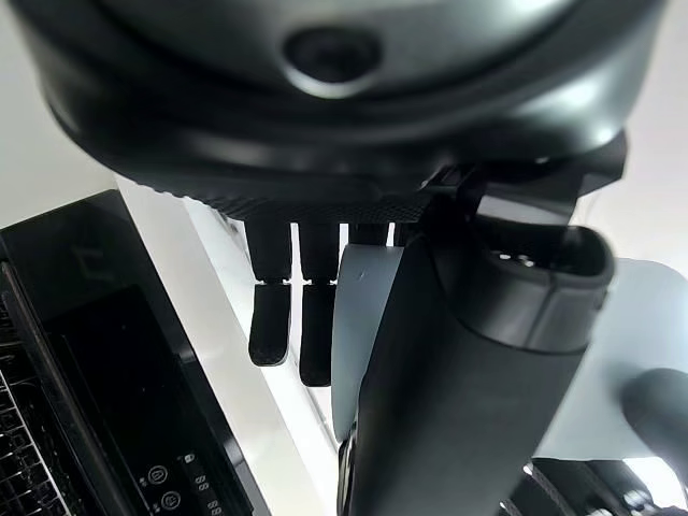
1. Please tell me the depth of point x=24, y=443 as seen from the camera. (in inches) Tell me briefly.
Point x=24, y=443 lies at roughly 12.0 inches from the camera.
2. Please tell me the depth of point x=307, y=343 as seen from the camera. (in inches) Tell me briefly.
Point x=307, y=343 lies at roughly 5.5 inches from the camera.
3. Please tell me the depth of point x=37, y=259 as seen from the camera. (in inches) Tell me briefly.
Point x=37, y=259 lies at roughly 11.5 inches from the camera.
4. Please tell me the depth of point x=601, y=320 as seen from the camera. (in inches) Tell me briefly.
Point x=601, y=320 lies at roughly 4.1 inches from the camera.
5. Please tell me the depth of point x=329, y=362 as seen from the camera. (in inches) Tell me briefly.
Point x=329, y=362 lies at roughly 5.3 inches from the camera.
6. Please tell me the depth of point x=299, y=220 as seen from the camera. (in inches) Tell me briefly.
Point x=299, y=220 lies at roughly 3.9 inches from the camera.
